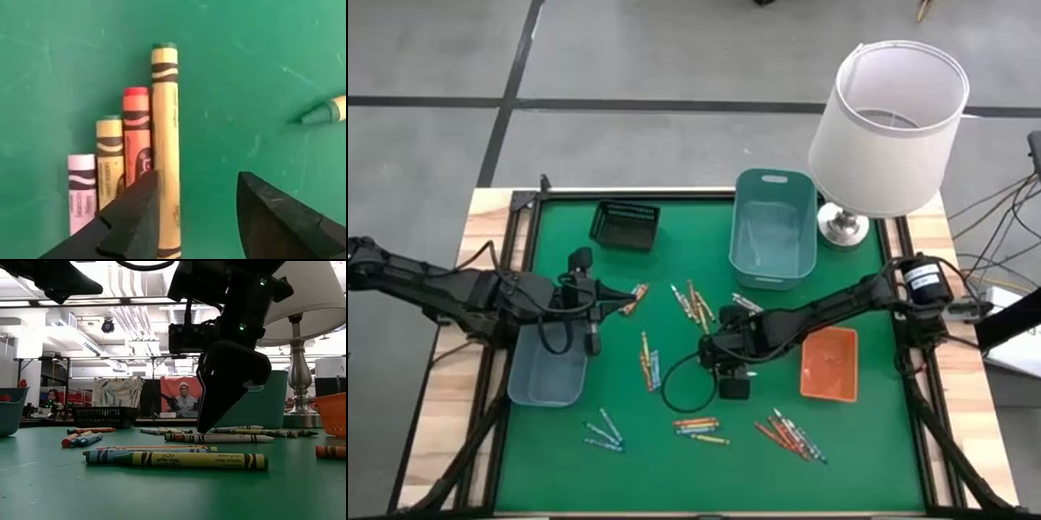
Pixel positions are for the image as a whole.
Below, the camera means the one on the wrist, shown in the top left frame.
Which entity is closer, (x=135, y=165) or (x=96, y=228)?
(x=96, y=228)

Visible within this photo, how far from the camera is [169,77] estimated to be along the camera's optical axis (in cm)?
11.3

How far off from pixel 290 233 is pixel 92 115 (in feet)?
0.241

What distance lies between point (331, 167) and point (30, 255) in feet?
0.359

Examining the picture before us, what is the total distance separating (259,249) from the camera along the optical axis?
8.6 cm

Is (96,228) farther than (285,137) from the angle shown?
No

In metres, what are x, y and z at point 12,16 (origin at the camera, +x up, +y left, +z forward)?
(0.037, 0.053, 0.114)

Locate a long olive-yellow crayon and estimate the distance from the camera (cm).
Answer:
(166, 145), 11.2 cm

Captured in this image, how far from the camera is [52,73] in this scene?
0.115 metres

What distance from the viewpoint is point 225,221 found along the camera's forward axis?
12.1 cm

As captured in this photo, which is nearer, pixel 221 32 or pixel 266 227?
pixel 266 227

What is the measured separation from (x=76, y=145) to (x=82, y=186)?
1.5 cm

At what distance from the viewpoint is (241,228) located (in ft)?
0.323

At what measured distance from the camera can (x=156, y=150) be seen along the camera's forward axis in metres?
0.113

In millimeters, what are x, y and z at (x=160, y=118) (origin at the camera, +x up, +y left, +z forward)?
(4, 4, 112)

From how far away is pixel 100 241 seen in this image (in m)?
0.064

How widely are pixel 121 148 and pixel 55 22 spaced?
0.048m

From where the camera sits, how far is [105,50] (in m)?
0.117
